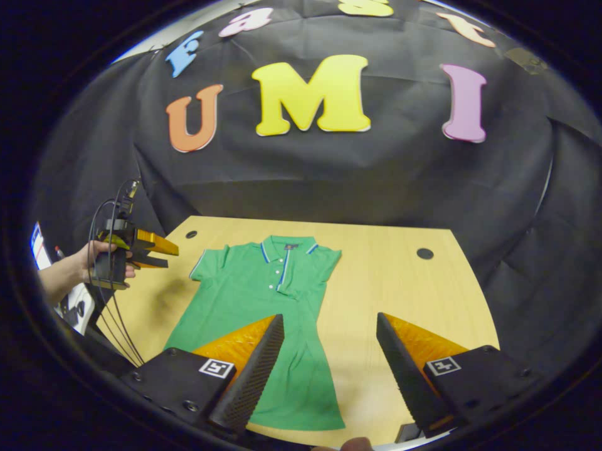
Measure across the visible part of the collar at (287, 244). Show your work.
Actual size ≈ 16.9 cm
Opposite edges: (261, 250), (314, 239)
Apparent size = √((314 − 261)² + (250 − 239)²) = 54 px
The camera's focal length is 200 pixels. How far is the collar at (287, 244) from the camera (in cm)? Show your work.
Distance = focal length × actual size / apparent size = 200 × 16.9 / 54 = 62.6 cm
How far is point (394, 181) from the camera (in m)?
0.579
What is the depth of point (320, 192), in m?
0.646
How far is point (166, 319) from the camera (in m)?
0.340
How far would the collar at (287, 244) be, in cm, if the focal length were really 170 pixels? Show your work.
Distance = focal length × actual size / apparent size = 170 × 16.9 / 54 = 53.2 cm
